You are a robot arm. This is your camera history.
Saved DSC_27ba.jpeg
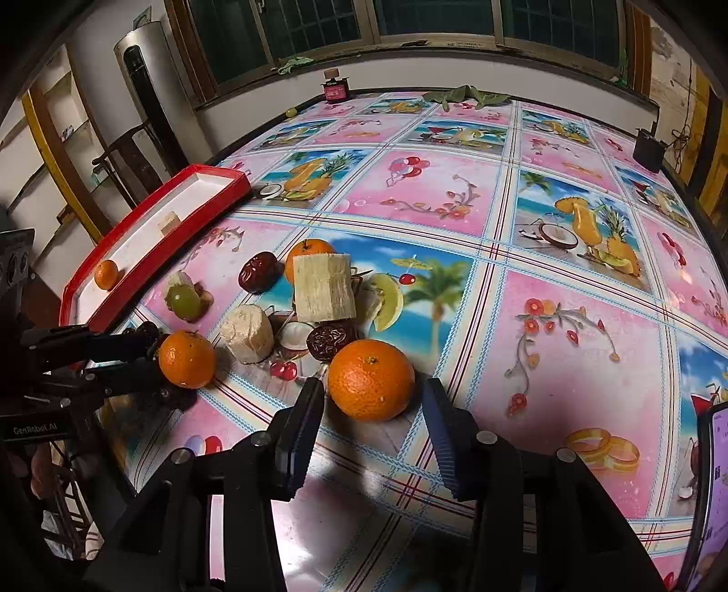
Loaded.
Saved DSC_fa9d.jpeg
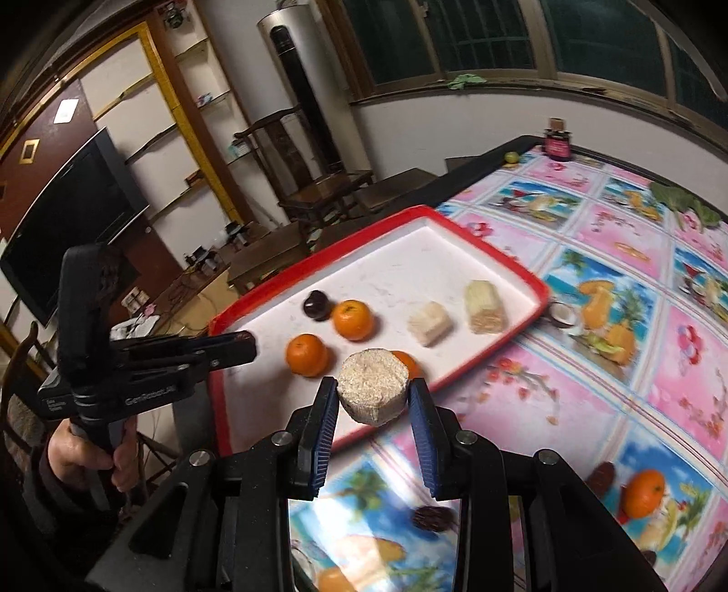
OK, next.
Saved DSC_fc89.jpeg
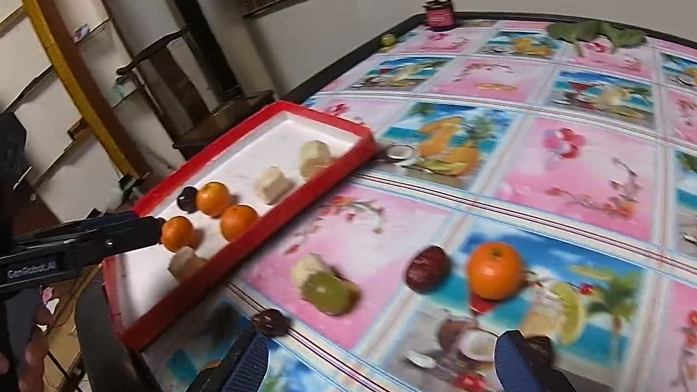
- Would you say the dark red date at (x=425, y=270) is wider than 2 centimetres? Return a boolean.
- true
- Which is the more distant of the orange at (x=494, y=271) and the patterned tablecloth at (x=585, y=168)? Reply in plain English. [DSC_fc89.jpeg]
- The patterned tablecloth is deeper.
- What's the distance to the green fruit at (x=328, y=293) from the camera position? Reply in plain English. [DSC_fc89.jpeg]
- 20.9 centimetres, roughly.
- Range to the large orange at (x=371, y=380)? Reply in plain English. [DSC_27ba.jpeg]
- Roughly 10.6 centimetres from the viewpoint.
